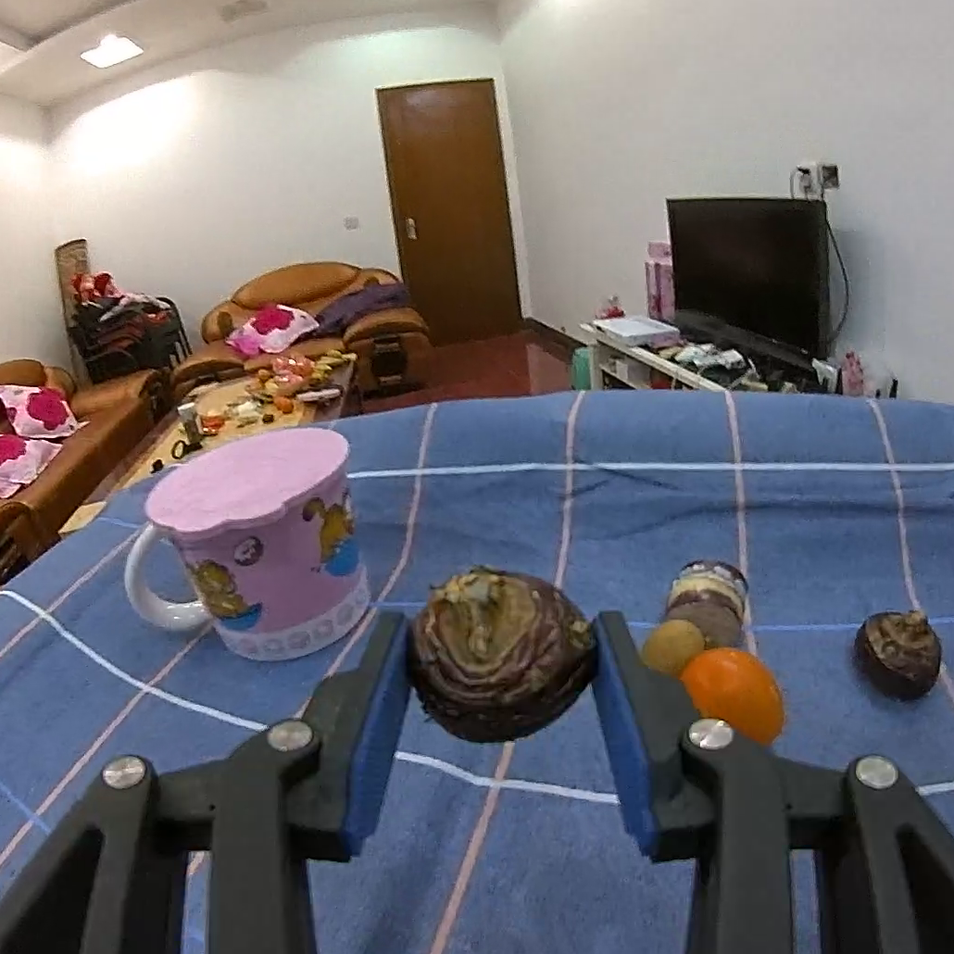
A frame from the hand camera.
Sweeping your eyes right to left across the picture, which one do you see second, the pink mug or the dark brown wrinkled fruit at [502, 656]?
the pink mug
If the gripper traveled in a straight line from the camera to each object, which trip would be longer, the pink mug or the dark brown wrinkled fruit at [502, 656]?
the pink mug
Which vertical rule-of-thirds line is the small yellow fruit at [671, 644] farther from: left or right?
left
Which side of the pink mug is the inner side, facing the small yellow fruit at [671, 644], in the image, right or left?
right
Assuming the dark brown wrinkled fruit at [502, 656] and the pink mug were identical in real size, which would cover fewer pixels, the pink mug or the dark brown wrinkled fruit at [502, 656]?
the pink mug
